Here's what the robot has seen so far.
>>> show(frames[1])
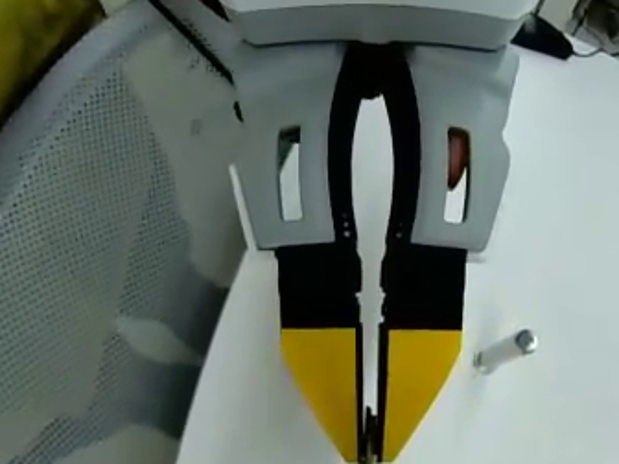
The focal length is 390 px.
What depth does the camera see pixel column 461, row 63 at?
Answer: 96 mm
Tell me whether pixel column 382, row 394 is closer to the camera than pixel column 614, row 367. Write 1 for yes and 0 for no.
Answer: 1
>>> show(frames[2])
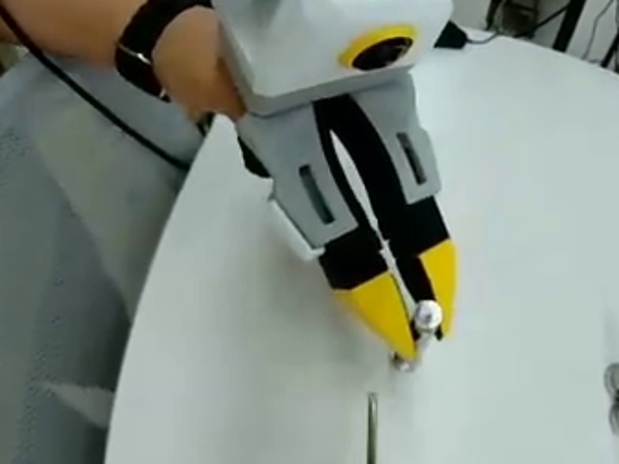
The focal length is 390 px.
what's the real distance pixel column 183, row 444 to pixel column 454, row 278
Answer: 174 mm
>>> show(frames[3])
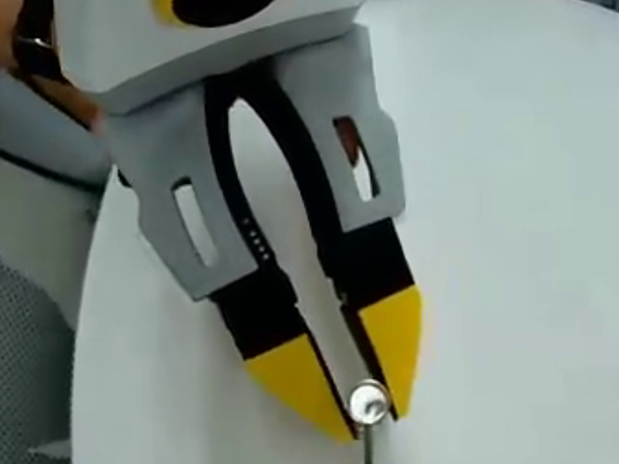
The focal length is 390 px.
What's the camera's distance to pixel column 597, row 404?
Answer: 145 mm
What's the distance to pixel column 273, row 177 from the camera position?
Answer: 234 mm
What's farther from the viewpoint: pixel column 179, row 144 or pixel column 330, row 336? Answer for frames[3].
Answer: pixel column 330, row 336
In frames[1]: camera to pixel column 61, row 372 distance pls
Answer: 188 mm
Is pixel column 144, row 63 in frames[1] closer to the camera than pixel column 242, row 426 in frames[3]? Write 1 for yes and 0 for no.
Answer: 0
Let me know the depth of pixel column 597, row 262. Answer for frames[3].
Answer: 186 mm
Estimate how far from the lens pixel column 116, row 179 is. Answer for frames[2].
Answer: 281 mm
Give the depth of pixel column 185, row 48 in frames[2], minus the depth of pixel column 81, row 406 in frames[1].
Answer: -39 mm
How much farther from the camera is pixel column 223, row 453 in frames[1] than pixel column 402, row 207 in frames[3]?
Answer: 96 mm
